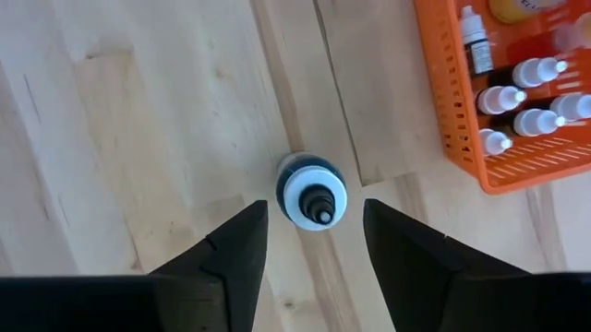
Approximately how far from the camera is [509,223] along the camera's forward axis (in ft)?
0.77

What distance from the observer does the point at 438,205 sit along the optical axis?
231 millimetres

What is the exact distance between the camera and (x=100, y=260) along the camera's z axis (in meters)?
0.22

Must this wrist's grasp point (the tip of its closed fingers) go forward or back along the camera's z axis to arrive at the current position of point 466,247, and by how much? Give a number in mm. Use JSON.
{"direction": "back", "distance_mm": 39}

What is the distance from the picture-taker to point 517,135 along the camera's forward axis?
20.3 cm

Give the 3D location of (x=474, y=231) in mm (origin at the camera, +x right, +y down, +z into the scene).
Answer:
(143, 53, 235)

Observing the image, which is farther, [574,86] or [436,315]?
[574,86]

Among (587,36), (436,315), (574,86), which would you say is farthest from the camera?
(574,86)

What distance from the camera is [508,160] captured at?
202mm

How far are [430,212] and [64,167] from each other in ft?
0.91

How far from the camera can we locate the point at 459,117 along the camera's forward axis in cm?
18.7

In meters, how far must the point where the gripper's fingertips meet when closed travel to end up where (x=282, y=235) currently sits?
0.12

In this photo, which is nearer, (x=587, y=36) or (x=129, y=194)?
(x=587, y=36)

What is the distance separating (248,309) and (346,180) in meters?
0.16

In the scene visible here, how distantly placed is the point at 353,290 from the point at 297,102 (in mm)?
152

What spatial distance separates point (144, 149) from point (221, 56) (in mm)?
87

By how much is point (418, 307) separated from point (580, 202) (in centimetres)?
25.8

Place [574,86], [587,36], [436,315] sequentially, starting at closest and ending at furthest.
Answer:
[436,315]
[587,36]
[574,86]

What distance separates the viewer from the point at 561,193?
9.23 inches

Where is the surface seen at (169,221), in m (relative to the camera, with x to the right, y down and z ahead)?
(-0.092, 0.042, 0.223)

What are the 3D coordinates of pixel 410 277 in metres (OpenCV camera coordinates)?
(0.029, 0.028, 0.075)

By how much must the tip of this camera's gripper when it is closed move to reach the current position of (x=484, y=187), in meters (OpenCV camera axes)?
(0.100, -0.005, 0.063)

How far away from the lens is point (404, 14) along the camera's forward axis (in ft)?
0.71

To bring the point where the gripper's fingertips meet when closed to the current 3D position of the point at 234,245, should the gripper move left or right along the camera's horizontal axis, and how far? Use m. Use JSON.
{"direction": "left", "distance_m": 0.024}

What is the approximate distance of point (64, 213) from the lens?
8.61 inches

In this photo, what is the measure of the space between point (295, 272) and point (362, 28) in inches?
7.45

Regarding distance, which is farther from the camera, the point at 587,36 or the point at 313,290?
the point at 313,290
